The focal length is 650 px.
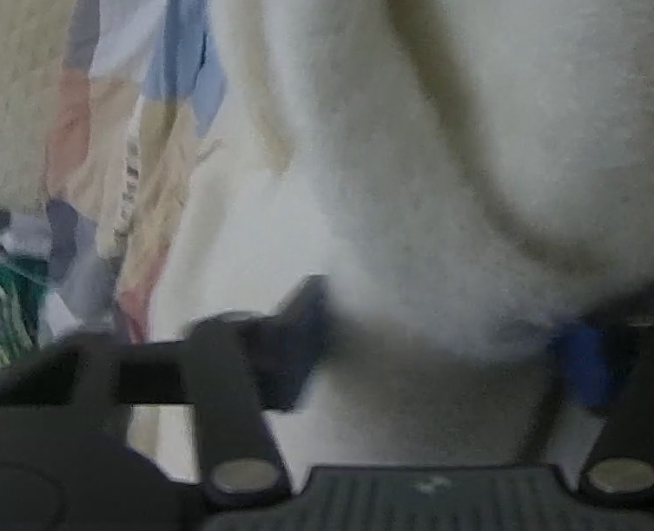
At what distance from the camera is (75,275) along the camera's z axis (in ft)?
3.29

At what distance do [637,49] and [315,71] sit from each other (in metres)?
0.05

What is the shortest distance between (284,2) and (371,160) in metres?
0.03

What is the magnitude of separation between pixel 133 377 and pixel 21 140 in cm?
139.1

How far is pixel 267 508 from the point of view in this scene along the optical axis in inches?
2.45

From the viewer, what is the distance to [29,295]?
58.20 inches

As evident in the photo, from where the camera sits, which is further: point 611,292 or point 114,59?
point 114,59

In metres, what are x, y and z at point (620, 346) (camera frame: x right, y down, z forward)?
(0.043, 0.014, 0.090)

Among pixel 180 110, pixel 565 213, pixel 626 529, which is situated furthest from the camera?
pixel 180 110

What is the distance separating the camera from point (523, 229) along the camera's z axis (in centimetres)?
10.3

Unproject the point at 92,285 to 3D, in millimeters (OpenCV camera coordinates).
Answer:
(-364, 42, 956)

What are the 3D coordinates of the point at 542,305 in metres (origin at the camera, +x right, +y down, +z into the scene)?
(0.036, 0.007, 0.104)

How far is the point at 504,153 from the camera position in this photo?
0.10 m

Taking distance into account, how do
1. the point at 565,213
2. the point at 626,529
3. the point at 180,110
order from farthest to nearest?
the point at 180,110 → the point at 565,213 → the point at 626,529

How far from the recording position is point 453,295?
10.5 cm

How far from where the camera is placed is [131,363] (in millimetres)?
90

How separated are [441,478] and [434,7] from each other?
7.9cm

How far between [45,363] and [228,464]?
0.121ft

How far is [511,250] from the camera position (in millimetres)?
103

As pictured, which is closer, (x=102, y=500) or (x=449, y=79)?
(x=102, y=500)

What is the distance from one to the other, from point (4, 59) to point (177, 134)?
70.2 cm

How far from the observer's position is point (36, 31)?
1146 mm

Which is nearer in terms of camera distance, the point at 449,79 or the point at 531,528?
the point at 531,528
